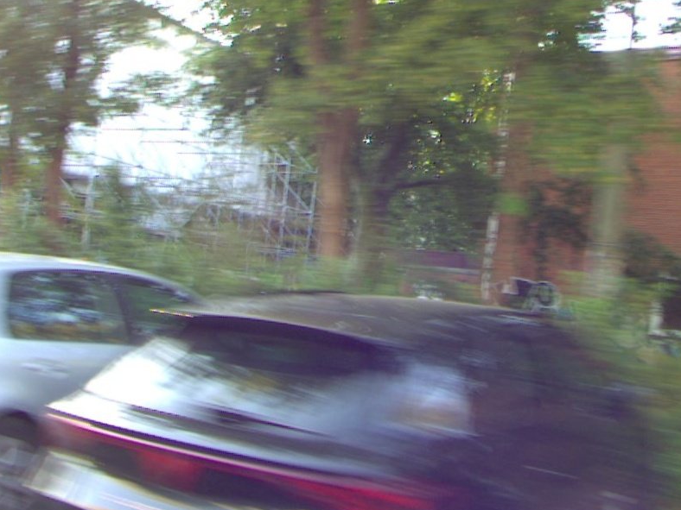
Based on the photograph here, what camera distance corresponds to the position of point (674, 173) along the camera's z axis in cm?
2285

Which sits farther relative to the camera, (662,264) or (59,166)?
(662,264)

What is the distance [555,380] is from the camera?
3.90 meters

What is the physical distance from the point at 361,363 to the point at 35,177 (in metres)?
11.0

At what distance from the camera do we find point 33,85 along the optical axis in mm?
11318

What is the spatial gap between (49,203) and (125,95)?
1.71 m

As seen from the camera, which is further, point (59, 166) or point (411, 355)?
point (59, 166)

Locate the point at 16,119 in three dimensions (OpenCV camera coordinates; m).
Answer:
(-3.94, -1.58, 10.42)

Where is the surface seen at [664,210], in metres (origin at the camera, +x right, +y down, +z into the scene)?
(8.52, -1.08, 22.87)

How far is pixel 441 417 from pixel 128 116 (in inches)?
380

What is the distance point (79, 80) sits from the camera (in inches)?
386

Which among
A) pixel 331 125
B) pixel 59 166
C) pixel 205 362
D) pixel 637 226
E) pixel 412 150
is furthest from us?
pixel 637 226

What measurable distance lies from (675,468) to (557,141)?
284 cm

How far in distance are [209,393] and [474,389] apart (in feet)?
3.25

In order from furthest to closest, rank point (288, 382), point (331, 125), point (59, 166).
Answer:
1. point (59, 166)
2. point (331, 125)
3. point (288, 382)

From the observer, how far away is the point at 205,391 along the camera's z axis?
291cm

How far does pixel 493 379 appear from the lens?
10.6 ft

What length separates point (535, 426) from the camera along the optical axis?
348 cm

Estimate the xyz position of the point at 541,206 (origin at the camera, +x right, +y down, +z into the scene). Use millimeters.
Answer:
(4560, -1032, 19681)

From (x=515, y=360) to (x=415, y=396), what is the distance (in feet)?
2.64

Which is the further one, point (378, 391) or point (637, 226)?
point (637, 226)

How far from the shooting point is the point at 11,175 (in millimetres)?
12318

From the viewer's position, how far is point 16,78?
35.2 feet
